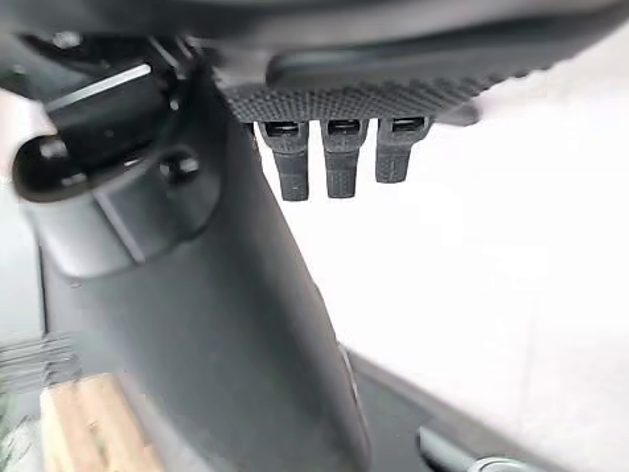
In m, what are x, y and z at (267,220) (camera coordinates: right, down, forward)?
(-0.007, -0.003, 0.061)

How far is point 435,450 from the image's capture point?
0.614 m

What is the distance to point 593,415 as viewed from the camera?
0.518m

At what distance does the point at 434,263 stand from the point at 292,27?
0.656 meters

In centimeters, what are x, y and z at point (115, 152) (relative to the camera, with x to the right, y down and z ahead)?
(-2.7, -1.1, 5.2)

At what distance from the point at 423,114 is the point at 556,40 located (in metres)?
0.047

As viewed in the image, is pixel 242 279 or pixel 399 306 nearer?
pixel 242 279

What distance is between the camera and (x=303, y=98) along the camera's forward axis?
86mm

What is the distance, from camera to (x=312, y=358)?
67mm

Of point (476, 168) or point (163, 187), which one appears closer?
point (163, 187)

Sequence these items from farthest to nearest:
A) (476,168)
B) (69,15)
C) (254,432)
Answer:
(476,168), (254,432), (69,15)

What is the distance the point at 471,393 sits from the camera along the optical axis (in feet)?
2.089

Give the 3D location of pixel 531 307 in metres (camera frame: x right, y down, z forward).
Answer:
(0.296, 0.097, 0.561)

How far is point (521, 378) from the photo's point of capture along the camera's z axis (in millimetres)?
579

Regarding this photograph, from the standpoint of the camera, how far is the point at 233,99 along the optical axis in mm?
82

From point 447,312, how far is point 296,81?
650 mm

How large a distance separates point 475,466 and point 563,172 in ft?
1.404

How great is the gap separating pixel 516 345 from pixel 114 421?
2.457 ft

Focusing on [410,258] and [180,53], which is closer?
[180,53]

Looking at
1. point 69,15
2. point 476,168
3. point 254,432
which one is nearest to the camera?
point 69,15

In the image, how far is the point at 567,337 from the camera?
0.533m

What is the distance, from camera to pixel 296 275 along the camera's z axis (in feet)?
0.216

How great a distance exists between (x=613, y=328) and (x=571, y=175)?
7.55 inches
